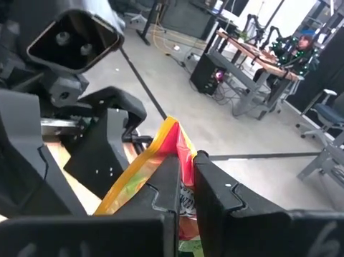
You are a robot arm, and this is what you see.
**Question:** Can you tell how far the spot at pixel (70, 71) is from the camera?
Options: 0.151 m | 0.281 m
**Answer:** 0.151 m

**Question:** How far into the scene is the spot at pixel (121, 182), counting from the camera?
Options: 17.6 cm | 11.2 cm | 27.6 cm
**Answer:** 11.2 cm

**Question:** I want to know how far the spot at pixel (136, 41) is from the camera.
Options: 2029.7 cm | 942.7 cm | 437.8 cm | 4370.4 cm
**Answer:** 437.8 cm

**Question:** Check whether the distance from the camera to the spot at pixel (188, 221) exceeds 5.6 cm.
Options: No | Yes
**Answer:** Yes

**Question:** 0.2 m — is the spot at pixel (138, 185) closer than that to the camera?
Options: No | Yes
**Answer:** Yes

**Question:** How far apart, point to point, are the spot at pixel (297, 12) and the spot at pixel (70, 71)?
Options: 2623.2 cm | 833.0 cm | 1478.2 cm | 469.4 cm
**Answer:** 469.4 cm

